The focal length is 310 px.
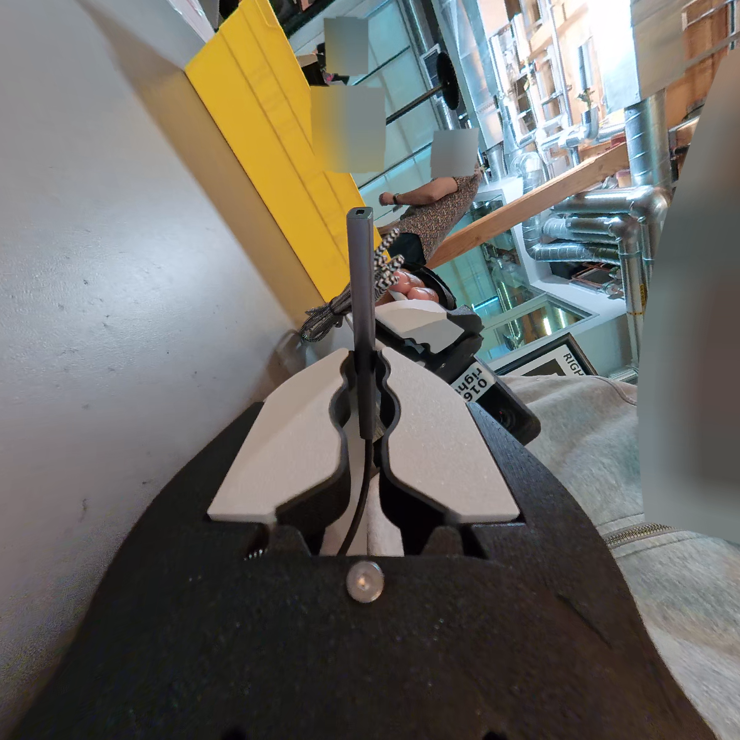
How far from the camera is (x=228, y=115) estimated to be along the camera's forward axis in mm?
318

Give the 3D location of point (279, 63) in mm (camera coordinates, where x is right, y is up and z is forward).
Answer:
(-86, 290, 294)

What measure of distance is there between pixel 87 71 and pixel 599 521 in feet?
1.488

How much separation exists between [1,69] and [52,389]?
13.5 cm

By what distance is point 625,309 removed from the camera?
2.869 metres

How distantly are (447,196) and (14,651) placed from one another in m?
2.775

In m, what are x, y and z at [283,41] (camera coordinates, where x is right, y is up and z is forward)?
(-0.079, 0.303, 0.286)

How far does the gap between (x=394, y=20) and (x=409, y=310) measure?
7.255m

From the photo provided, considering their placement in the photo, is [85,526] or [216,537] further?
[85,526]

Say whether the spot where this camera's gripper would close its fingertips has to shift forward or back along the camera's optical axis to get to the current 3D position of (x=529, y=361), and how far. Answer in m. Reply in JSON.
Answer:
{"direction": "forward", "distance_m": 0.769}

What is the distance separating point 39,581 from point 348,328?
0.422 meters

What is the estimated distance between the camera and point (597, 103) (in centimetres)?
231.8

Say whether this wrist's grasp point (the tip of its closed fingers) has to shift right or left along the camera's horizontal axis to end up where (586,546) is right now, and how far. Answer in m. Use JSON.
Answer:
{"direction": "right", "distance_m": 0.042}

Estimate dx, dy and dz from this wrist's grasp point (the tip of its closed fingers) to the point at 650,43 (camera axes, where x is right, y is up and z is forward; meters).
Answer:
(1.625, 1.882, 1.655)

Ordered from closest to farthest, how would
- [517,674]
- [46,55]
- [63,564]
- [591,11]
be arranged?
[517,674], [63,564], [46,55], [591,11]

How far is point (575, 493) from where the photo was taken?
0.279 m

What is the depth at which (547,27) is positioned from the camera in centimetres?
301.2

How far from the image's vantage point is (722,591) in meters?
0.204

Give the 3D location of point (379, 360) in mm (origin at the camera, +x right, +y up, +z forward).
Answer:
(3, 3, 120)

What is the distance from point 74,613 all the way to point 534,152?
4.511m

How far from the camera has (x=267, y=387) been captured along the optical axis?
0.638ft

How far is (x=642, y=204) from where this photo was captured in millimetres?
2046

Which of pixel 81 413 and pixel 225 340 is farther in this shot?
pixel 225 340

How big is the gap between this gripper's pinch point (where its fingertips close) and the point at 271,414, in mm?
65

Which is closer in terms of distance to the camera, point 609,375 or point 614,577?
point 614,577

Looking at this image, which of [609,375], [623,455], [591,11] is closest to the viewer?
[623,455]

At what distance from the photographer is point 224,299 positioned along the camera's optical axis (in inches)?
7.59
